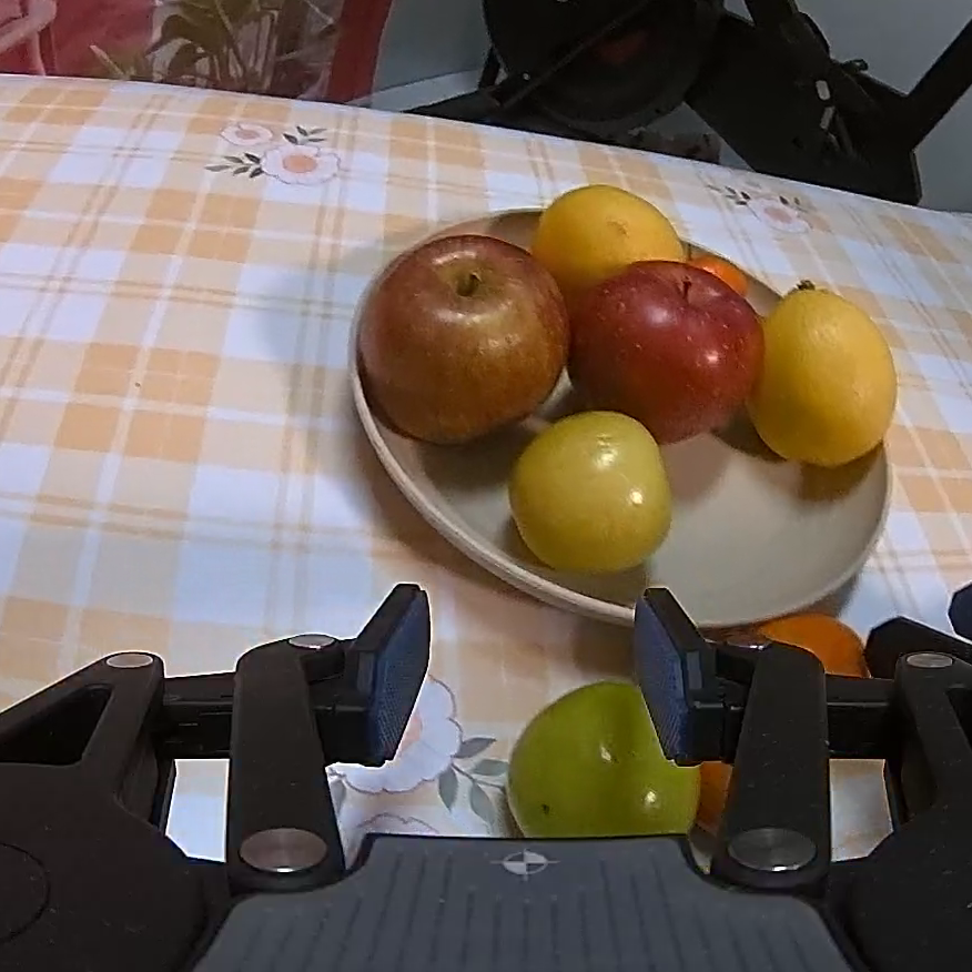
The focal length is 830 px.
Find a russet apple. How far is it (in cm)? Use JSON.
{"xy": [464, 341], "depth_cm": 23.4}
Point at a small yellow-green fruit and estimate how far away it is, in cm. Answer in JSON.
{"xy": [591, 492], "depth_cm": 22.3}
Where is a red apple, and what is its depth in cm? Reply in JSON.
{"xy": [669, 348], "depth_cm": 25.2}
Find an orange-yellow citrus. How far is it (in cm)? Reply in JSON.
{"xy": [606, 238], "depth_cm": 29.2}
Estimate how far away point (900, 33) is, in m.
1.23
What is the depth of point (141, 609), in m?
0.21
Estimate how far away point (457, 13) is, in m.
1.51
